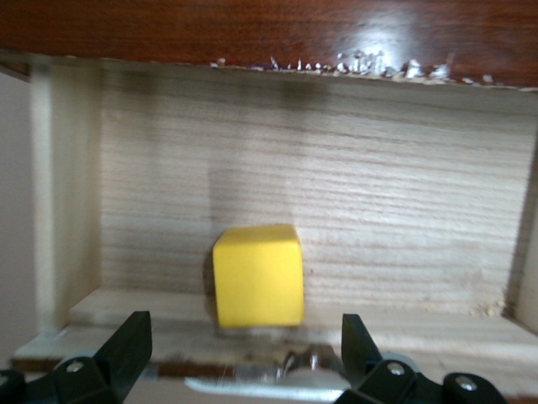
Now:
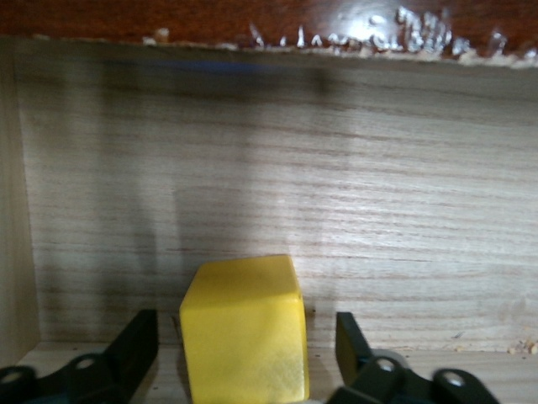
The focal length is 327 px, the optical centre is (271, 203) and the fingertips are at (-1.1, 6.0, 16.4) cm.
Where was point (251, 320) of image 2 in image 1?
[263, 258]
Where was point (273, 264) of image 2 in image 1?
[280, 228]
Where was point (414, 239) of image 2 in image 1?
[391, 216]
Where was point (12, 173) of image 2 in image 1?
[93, 155]
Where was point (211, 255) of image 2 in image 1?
[233, 223]
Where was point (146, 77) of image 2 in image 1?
[194, 88]
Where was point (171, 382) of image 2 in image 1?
[200, 314]
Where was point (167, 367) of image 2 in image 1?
[197, 306]
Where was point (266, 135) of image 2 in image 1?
[279, 133]
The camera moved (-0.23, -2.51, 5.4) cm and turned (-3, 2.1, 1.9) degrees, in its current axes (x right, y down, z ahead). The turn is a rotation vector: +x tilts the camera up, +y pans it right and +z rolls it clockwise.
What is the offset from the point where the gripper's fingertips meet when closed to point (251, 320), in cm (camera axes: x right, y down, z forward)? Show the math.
In image 1: (263, 258)
Lens distortion: small
With the camera's turn undone = (263, 258) rotated by (3, -2.1, -1.9) degrees = (253, 241)
Parallax in y = 241 - 320 = -79 px
Pixels from centre = 241 - 203 = 38 px
Depth = (focal length × move down - pixels from centre × move ahead) / parallax = (327 × (-2.51) - 38 × 5.4) / (-79) = (-820.77 - 205.2) / (-79) = -1025.97 / (-79) = 13.0 cm
Right of the camera = (x - centre x) × depth / focal length = (251 - 271) × 13.0 / 327 = -0.8 cm
Down from the camera = (y - centre y) × depth / focal length = (320 - 203) × 13.0 / 327 = 4.7 cm
From the fingertips = (right, down, depth) - fingertips = (-0.8, 4.7, 13.0) - (-1.1, 6.0, 16.4) = (0.3, -1.3, -3.4) cm
Between the fingers? maybe
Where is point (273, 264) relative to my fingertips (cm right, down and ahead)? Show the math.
In image 1: (280, 228)
Lens distortion: small
With the camera's turn undone = (280, 228) rotated by (3, -2.1, -1.9) degrees = (269, 211)
Parallax in y = 211 - 264 = -53 px
Pixels from centre = 211 - 203 = 8 px
Depth = (focal length × move down - pixels from centre × move ahead) / parallax = (327 × (-2.51) - 8 × 5.4) / (-53) = (-820.77 - 43.2) / (-53) = -863.97 / (-53) = 16.3 cm
Right of the camera = (x - centre x) × depth / focal length = (273 - 271) × 16.3 / 327 = 0.1 cm
Down from the camera = (y - centre y) × depth / focal length = (264 - 203) × 16.3 / 327 = 3.0 cm
From the fingertips = (right, down, depth) - fingertips = (0.1, 3.0, 16.3) - (-1.1, 6.0, 16.4) = (1.2, -3.0, -0.1) cm
Between the fingers? no
